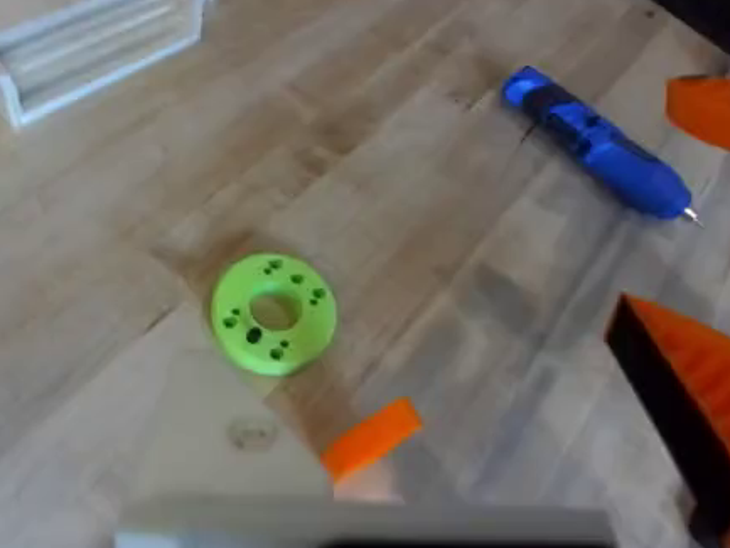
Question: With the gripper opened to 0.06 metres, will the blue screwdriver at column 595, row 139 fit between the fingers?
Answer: Yes.

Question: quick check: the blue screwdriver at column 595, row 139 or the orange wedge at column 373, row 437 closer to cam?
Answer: The orange wedge.

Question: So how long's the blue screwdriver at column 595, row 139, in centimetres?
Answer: About 23.4 centimetres.

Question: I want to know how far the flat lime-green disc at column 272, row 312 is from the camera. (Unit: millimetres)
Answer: About 453 millimetres.

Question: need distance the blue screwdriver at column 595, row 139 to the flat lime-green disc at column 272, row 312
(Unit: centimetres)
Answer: About 35.8 centimetres.

